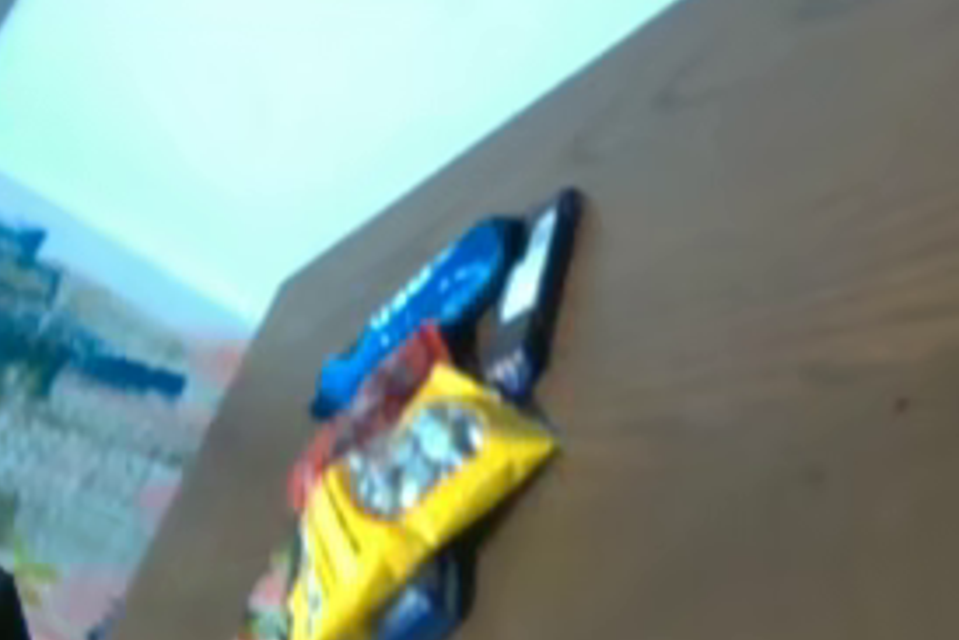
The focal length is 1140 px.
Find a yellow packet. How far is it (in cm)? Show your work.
Pixel: (428, 473)
Opposite edges: (289, 604), (501, 402)
Span in the image = √((501 − 289)² + (604 − 402)²) = 293 px
Real span ≈ 13.5 cm
Depth = focal length × real span ÷ span in the image = 1140 × 13.5 ÷ 293 = 52.5 cm
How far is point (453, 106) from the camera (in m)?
0.912
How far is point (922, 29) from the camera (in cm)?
47.7
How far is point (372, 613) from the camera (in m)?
0.510
